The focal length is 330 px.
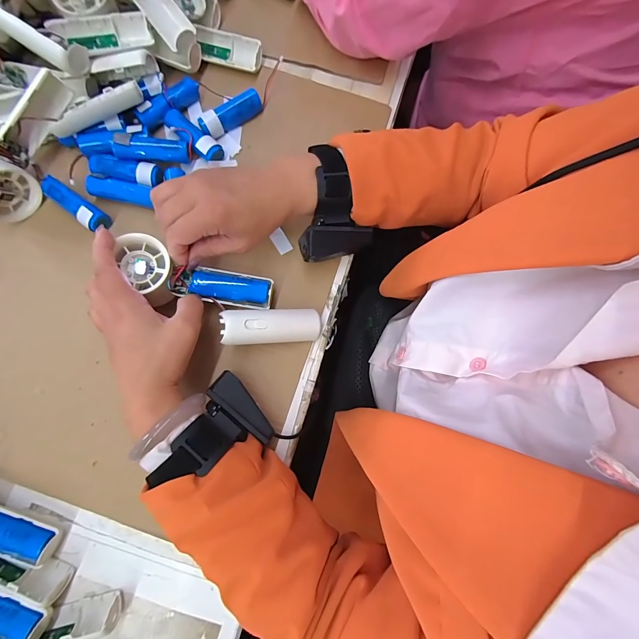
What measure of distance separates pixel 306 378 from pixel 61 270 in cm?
27.9

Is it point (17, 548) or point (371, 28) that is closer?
point (17, 548)

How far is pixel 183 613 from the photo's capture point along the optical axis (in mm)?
278

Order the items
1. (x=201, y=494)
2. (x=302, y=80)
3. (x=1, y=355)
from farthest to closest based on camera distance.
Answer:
(x=302, y=80) → (x=1, y=355) → (x=201, y=494)

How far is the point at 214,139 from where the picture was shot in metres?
0.357

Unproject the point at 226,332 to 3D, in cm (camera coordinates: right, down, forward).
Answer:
(-8.3, 1.3, 28.7)

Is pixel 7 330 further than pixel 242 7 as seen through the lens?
No

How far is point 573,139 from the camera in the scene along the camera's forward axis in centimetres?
23.8

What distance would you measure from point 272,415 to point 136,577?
184 millimetres

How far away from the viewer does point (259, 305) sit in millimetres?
321

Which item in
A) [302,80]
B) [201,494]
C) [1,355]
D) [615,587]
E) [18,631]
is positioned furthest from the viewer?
[302,80]

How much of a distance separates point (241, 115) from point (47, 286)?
0.277 metres

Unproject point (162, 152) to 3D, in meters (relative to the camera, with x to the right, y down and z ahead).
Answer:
(-0.164, -0.172, 0.336)

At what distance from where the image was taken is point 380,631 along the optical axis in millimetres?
196

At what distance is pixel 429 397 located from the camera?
9.96 inches

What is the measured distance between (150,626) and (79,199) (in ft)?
1.329

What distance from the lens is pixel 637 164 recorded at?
0.191 m

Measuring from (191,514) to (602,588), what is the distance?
22.0 centimetres

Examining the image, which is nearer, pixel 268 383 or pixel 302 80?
pixel 268 383

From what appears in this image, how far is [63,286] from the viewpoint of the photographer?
0.328m

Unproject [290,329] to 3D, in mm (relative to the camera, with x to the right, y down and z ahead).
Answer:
(-28, 10, 309)

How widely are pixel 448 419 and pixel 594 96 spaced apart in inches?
14.38

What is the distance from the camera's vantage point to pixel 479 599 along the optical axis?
0.504ft
